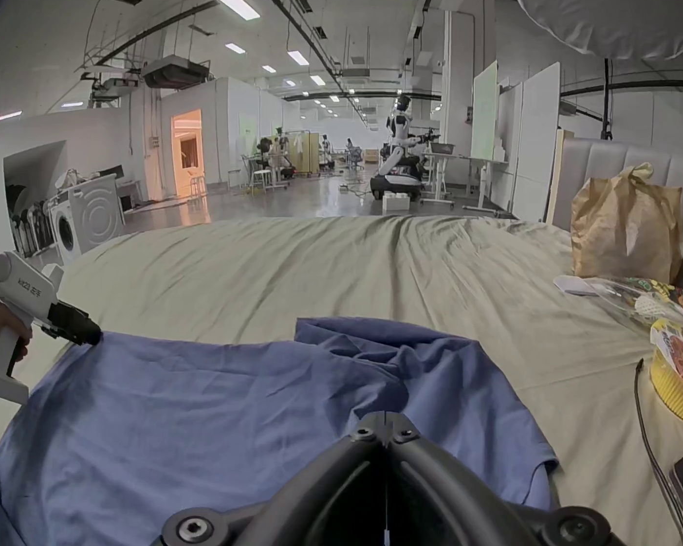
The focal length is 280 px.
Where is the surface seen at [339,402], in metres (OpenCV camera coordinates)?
(-0.004, 0.116, 0.231)

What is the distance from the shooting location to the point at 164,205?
564.5 centimetres

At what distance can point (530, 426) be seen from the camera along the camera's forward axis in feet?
0.590

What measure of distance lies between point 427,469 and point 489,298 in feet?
1.276

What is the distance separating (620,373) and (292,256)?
61.2cm

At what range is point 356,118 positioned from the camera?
635.1 centimetres

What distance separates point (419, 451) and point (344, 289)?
14.71 inches

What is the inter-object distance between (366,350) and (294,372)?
0.079 metres

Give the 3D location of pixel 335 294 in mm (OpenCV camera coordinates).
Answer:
(-10, 33, 430)

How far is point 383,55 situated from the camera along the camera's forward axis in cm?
575.2

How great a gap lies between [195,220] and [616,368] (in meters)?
4.637

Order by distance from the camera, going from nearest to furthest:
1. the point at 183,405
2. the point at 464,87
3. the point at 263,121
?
the point at 183,405, the point at 464,87, the point at 263,121

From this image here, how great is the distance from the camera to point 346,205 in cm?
383.3

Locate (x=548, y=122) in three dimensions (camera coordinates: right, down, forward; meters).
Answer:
(1.811, -1.460, 1.810)

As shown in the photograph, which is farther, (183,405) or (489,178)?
(489,178)

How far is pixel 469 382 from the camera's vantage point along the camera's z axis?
0.236 metres

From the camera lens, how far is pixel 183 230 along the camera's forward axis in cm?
92.8

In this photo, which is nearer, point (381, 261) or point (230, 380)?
point (230, 380)

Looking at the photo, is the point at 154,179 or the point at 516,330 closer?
the point at 516,330

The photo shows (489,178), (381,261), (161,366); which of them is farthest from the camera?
(489,178)

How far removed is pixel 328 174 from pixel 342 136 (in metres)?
1.021

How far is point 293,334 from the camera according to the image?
0.343 metres

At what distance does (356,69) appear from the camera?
19.906 feet
